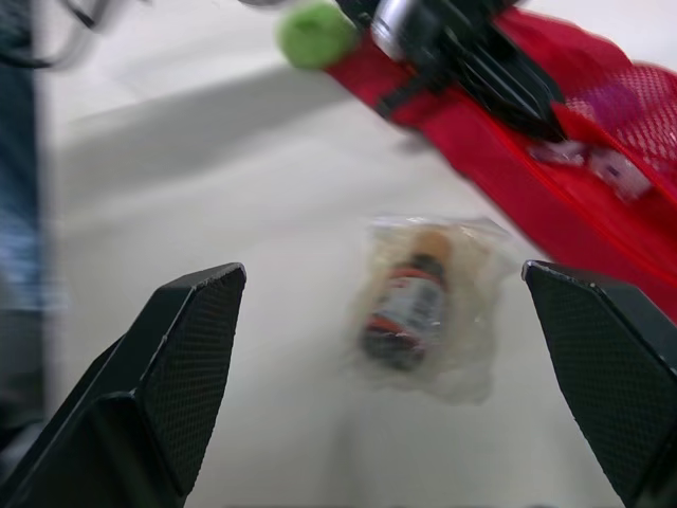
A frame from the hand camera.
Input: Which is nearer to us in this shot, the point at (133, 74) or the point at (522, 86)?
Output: the point at (522, 86)
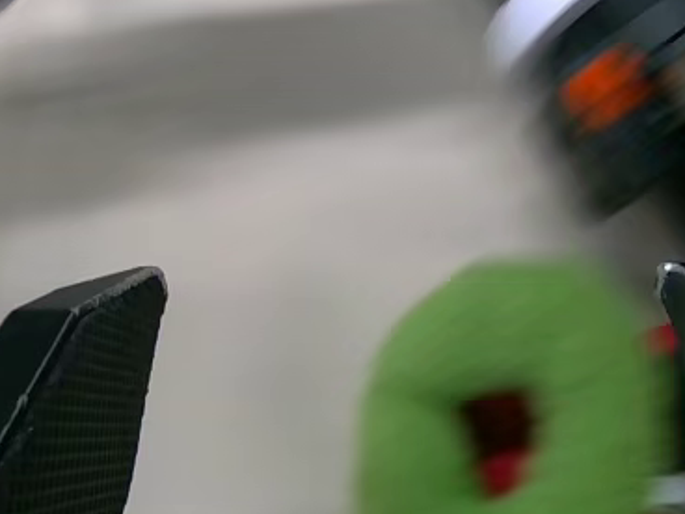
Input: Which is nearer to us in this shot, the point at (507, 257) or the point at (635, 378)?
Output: the point at (635, 378)
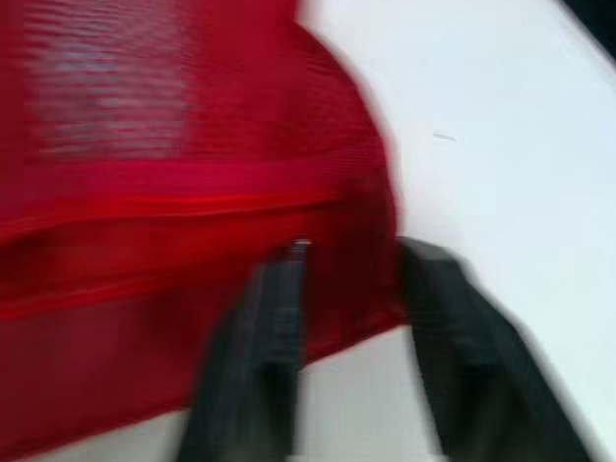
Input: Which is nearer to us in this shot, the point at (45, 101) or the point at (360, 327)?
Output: the point at (360, 327)
